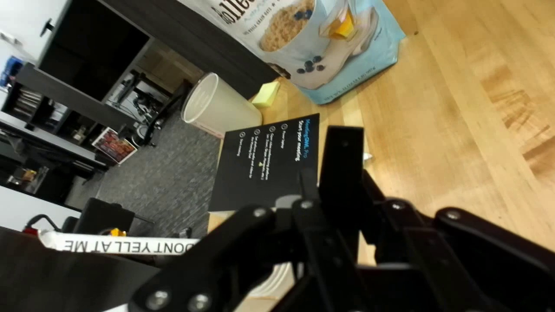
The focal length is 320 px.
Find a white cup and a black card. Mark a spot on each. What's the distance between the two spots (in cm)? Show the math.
White cup: at (218, 111), depth ≈ 54.1 cm
Black card: at (269, 151), depth ≈ 50.3 cm
Difference across the image ≈ 11.0 cm
Depth difference = 54.1 − 50.3 = 3.8 cm
Distance = √(difference across the image² + depth difference²) = √(11.0² + 3.8²) = 11.6 cm
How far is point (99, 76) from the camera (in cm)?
442.7
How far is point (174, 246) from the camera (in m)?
0.292
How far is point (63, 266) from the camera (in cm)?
206.5
